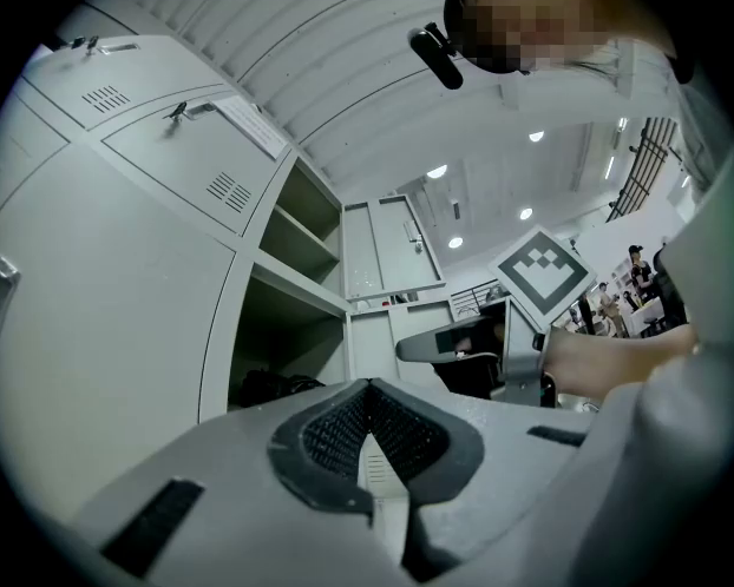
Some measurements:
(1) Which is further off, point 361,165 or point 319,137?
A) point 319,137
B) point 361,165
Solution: B) point 361,165
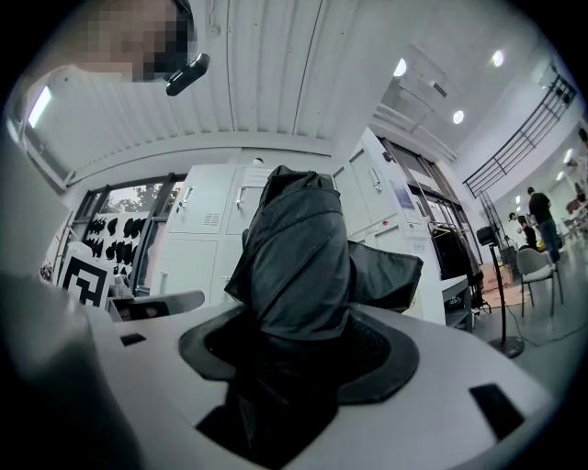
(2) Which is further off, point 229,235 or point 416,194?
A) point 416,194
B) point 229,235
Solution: A) point 416,194
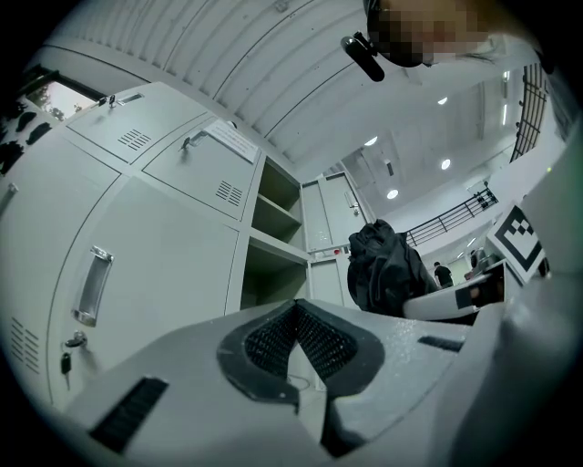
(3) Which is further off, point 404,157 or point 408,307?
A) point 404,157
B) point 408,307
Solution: A) point 404,157
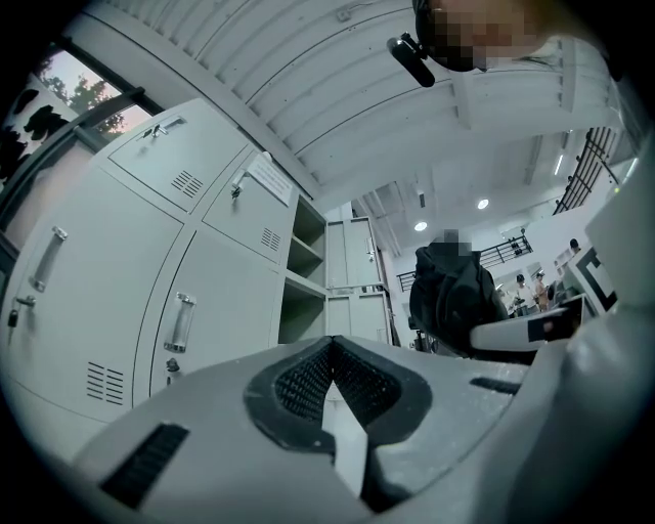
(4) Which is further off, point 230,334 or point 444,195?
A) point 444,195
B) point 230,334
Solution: A) point 444,195
